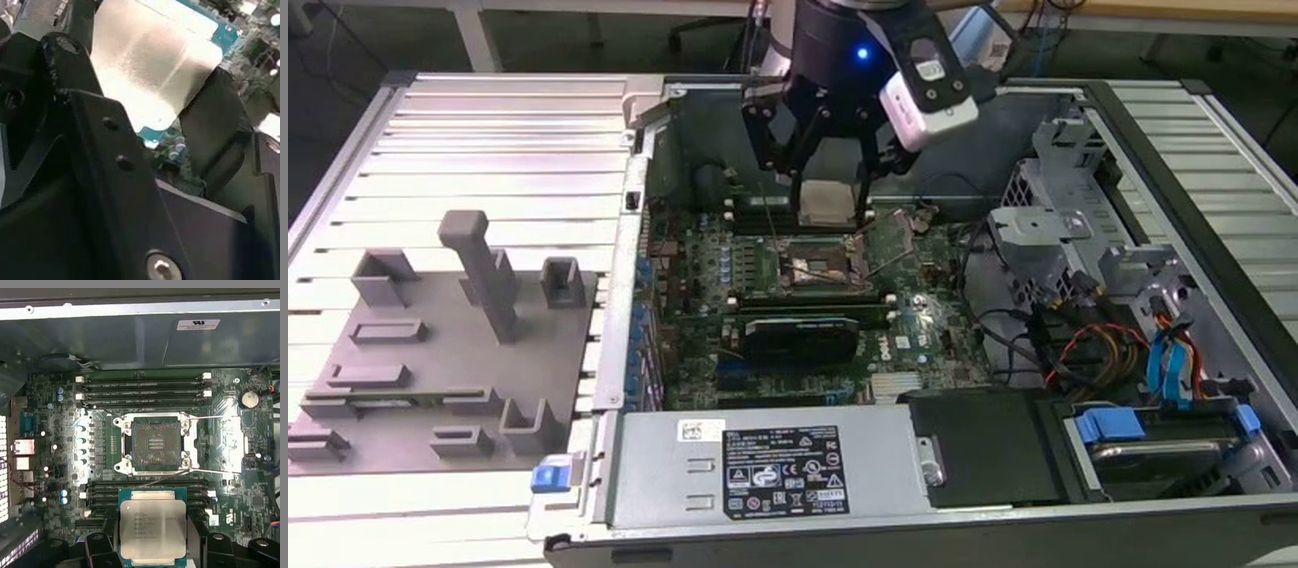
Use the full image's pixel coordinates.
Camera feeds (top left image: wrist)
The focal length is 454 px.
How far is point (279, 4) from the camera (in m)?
0.277
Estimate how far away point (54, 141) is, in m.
0.091
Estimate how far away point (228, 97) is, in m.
0.137
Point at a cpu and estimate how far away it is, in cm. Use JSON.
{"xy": [154, 59], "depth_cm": 14.5}
